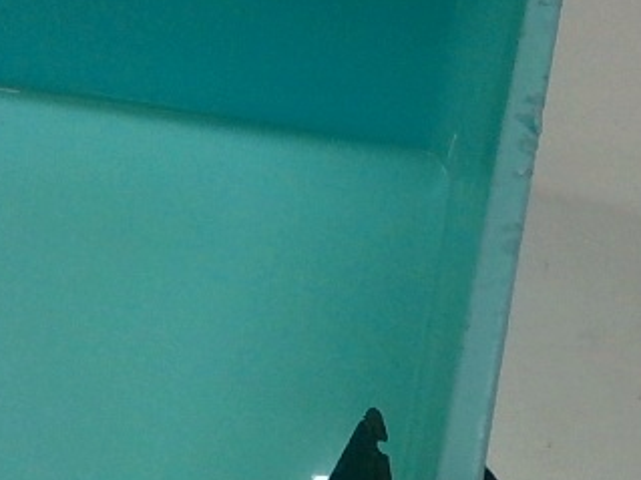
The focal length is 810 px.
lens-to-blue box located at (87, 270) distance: 19 centimetres
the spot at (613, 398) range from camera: 18 centimetres
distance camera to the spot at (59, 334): 19 centimetres
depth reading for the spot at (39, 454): 18 centimetres
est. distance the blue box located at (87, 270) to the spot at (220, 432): 5 centimetres
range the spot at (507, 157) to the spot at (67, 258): 14 centimetres
